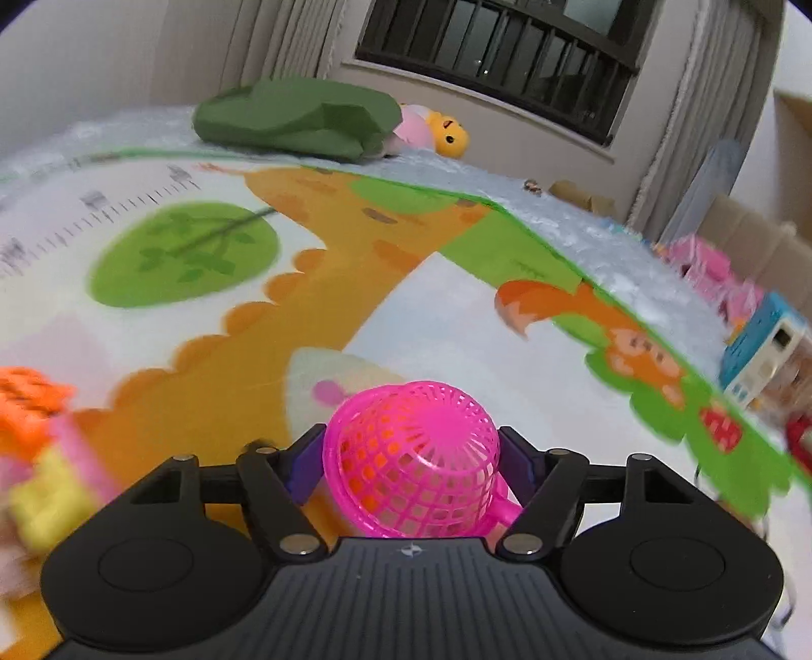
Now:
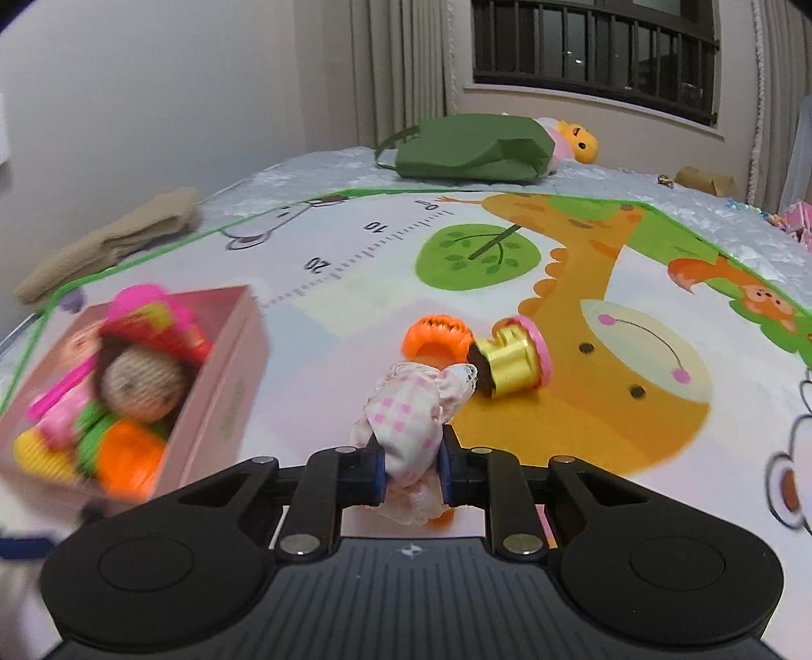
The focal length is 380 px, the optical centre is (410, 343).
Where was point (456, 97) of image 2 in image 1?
[330, 70]
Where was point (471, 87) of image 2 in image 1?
[350, 62]
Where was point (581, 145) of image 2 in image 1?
[449, 139]
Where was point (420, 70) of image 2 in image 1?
[301, 36]
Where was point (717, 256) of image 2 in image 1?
[579, 282]
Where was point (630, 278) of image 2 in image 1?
[416, 308]
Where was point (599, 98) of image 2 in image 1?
[488, 97]
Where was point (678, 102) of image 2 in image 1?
[573, 116]
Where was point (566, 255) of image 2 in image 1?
[318, 262]
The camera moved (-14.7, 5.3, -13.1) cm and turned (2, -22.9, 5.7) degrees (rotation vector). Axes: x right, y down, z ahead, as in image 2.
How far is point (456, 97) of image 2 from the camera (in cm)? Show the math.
In image 1: (330, 70)
Lens distortion: too large to triangulate
Estimated depth ≈ 166.0 cm
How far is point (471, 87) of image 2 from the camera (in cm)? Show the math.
In image 1: (350, 62)
Lens distortion: too large to triangulate
Estimated depth ≈ 160.2 cm
